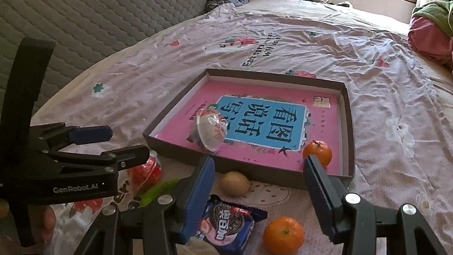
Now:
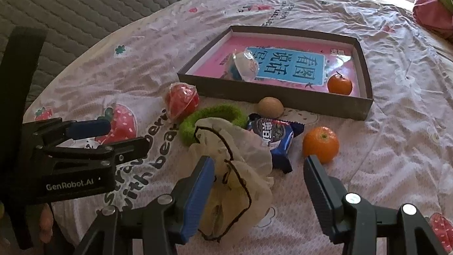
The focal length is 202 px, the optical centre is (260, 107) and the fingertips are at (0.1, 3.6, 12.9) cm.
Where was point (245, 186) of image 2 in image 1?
out of view
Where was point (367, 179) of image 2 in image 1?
out of view
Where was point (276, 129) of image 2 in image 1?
[234, 219]
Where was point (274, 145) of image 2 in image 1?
[230, 238]
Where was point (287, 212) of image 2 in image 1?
out of view
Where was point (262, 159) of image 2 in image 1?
out of view
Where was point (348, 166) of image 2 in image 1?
out of view
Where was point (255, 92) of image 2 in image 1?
[220, 163]
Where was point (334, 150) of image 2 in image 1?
[297, 245]
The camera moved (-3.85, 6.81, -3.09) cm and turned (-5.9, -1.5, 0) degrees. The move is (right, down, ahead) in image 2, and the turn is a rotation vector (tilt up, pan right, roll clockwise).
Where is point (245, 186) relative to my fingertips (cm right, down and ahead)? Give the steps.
Same point in image 1: out of view, so can't triangulate
Estimated depth ≈ 15.1 cm
Right of the camera ≈ -1.2 cm
Down from the camera ≈ 6.2 cm
Offset = (right, down, depth) - fingertips = (-1.2, 6.2, 15.1) - (0.1, 3.6, 12.9) = (-1.3, 2.6, 2.2) cm
Would closing now pinch that exact spot? no
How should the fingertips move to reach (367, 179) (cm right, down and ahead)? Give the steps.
Same point in image 1: out of view, so can't triangulate
Estimated depth ≈ 18.5 cm
Right of the camera ≈ 11.4 cm
Down from the camera ≈ 7.7 cm
Offset = (right, down, depth) - fingertips = (11.4, 7.7, 18.5) - (0.1, 3.6, 12.9) = (11.3, 4.1, 5.6) cm
Would closing now pinch that exact spot? no
